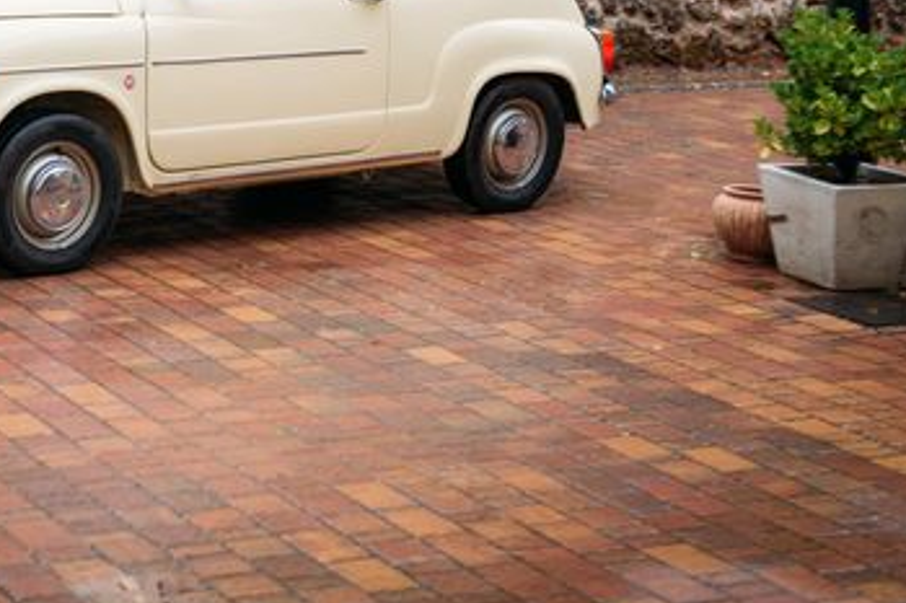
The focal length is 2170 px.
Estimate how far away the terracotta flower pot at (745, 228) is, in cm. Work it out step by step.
Endpoints: (742, 183), (743, 260)
Physical size: about 30.8 cm
Size in the image = sqrt((743 - 742)^2 + (260 - 183)^2) = 77 px
Depth = focal length * physical size / size in the image = 2170 * 30.8 / 77 = 868.0 cm
